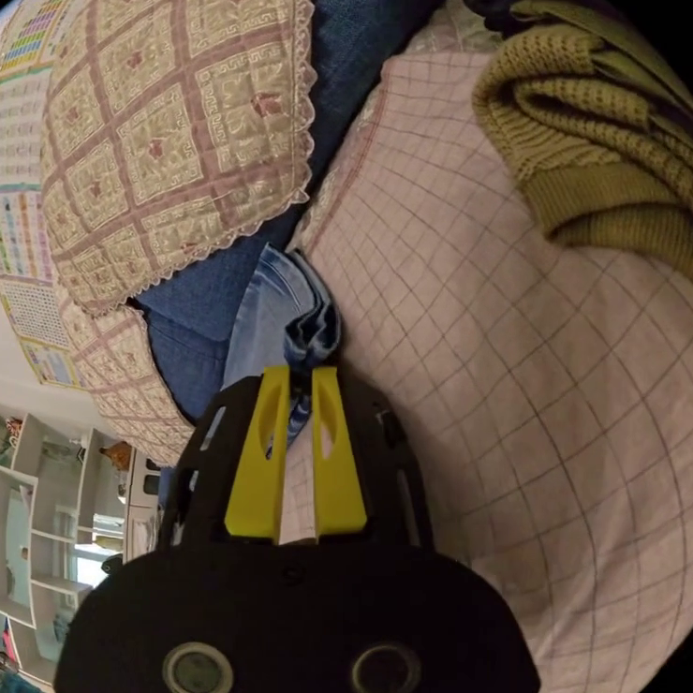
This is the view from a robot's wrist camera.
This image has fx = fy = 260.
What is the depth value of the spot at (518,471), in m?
0.076 m
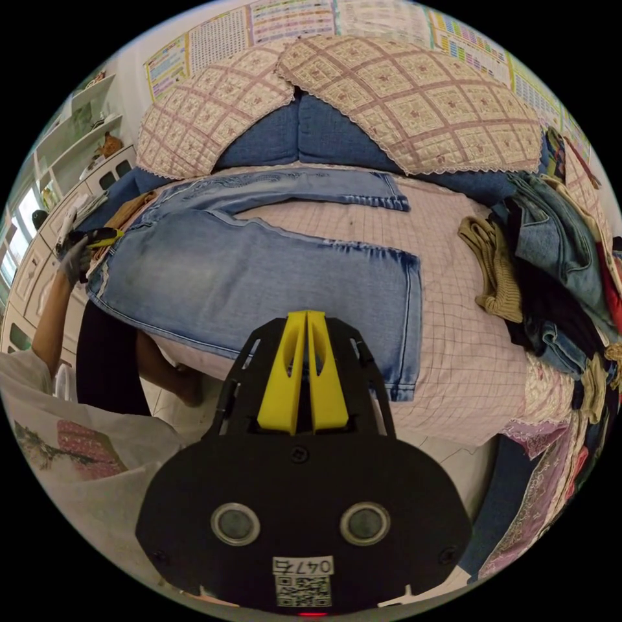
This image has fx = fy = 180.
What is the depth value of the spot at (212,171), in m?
0.527 m
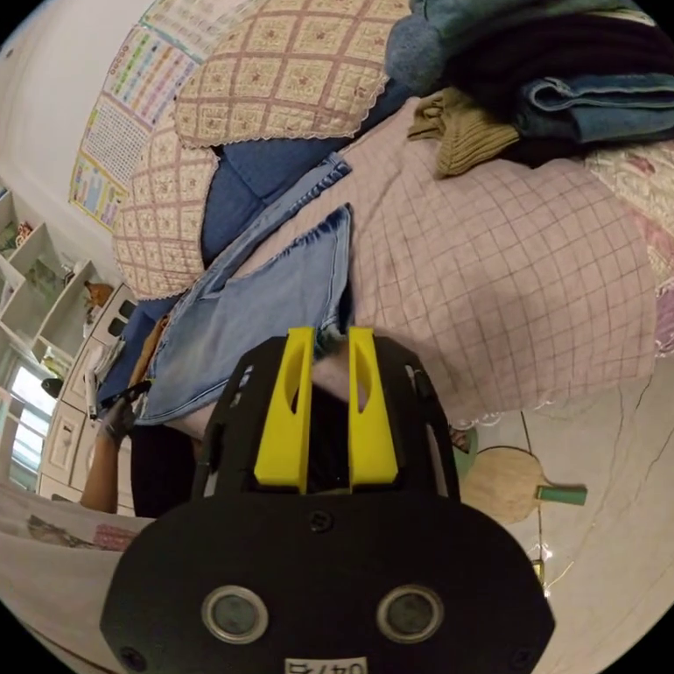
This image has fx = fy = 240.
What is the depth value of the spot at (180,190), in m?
0.668 m
